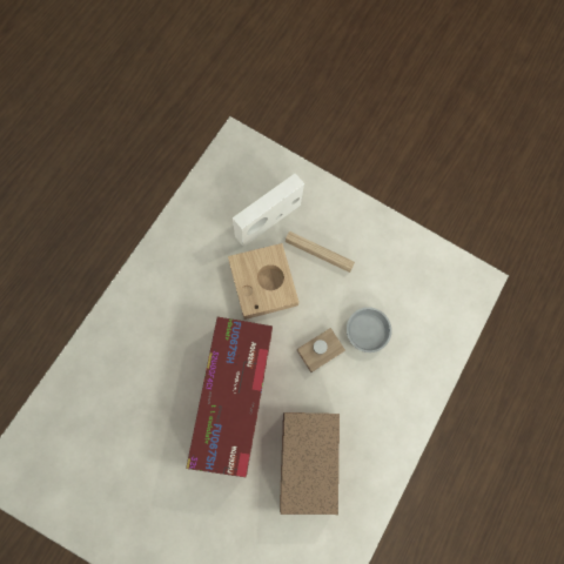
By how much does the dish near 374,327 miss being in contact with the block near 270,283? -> 8.6 cm.
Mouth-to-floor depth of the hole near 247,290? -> 0.6 cm.
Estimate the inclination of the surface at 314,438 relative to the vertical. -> 90°.
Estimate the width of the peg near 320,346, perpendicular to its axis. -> 2.2 cm.
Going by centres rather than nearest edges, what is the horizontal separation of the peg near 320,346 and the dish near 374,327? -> 8.7 cm.
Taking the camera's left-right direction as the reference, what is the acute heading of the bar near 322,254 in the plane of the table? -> 26°.
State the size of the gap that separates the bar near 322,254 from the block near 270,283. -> 1.3 cm.
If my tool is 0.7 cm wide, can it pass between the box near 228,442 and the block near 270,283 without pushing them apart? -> Yes.
